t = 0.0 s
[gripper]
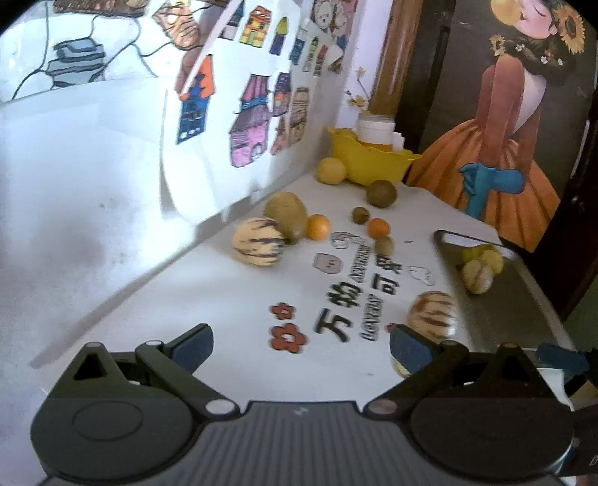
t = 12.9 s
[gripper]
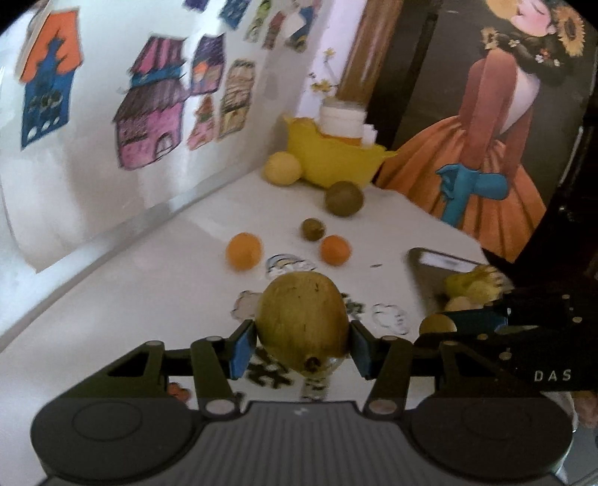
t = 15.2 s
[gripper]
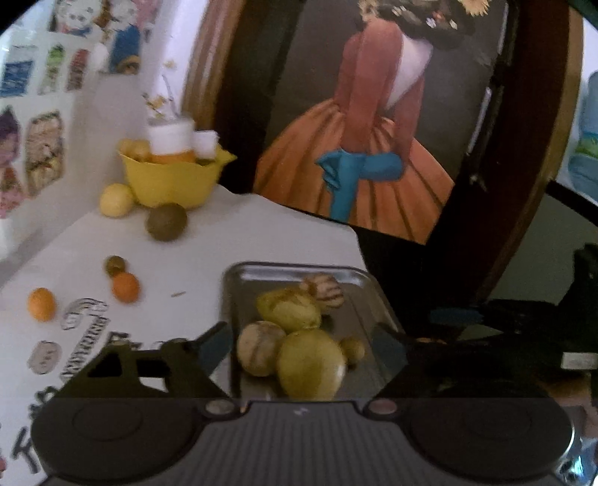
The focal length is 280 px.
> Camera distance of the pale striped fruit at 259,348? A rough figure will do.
about 221 mm
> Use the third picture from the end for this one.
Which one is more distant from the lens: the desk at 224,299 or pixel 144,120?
the desk at 224,299
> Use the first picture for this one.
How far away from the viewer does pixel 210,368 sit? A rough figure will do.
about 178 mm
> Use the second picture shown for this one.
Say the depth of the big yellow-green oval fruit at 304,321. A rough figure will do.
about 131 mm
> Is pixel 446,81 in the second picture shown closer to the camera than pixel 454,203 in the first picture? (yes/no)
yes
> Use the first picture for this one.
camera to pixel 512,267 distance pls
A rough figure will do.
about 407 mm
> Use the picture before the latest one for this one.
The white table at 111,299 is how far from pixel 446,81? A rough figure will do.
about 881 mm
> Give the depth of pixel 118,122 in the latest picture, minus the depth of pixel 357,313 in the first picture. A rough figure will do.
105 mm
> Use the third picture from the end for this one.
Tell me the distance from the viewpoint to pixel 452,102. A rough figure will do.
about 688 mm
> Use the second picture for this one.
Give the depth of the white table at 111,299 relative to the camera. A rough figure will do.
about 171 mm
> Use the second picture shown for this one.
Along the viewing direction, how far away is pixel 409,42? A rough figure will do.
about 564 mm
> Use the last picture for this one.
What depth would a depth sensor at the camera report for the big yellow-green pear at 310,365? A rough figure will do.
about 194 mm
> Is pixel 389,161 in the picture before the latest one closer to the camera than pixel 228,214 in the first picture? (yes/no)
no
